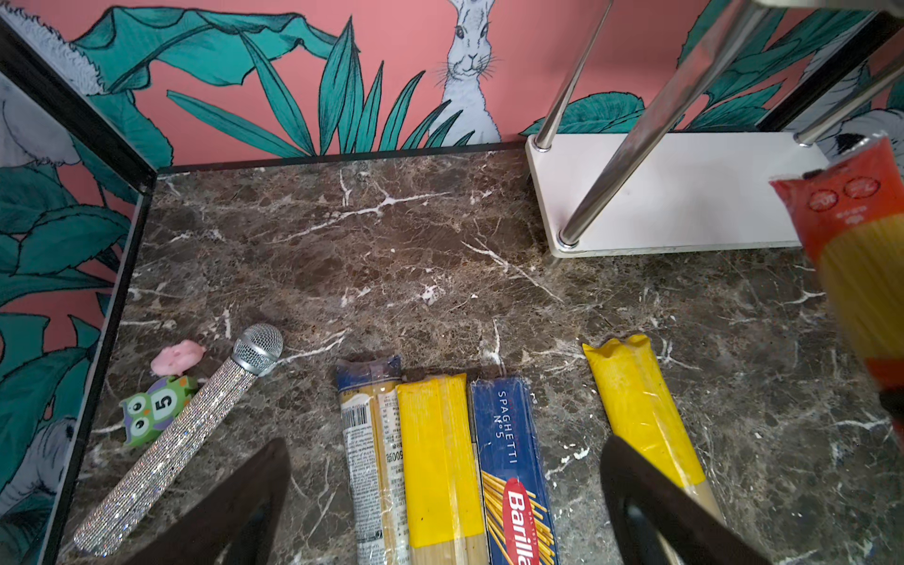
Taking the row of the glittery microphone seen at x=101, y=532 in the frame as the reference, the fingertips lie above it.
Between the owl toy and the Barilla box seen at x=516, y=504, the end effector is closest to the Barilla box.
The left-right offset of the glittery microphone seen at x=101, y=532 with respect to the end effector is 0.312 m left.
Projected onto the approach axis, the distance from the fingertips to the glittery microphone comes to 0.103 m.
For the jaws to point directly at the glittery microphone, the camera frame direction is down.
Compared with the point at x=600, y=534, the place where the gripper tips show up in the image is higher.
